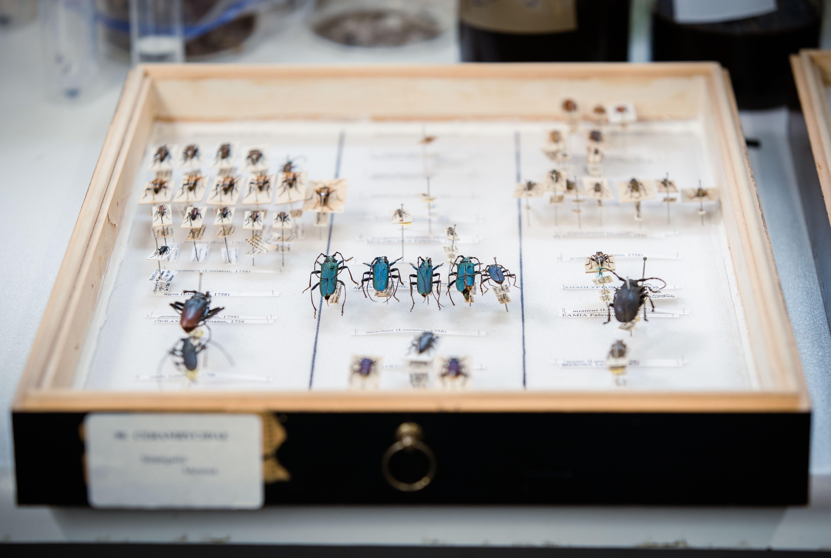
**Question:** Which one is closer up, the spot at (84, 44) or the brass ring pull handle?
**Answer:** the brass ring pull handle

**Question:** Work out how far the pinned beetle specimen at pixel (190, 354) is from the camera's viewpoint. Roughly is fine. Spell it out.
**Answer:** eighty centimetres

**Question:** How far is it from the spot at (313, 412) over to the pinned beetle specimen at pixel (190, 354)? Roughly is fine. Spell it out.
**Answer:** eleven centimetres

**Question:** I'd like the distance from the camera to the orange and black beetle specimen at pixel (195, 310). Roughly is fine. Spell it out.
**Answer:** eighty-three centimetres

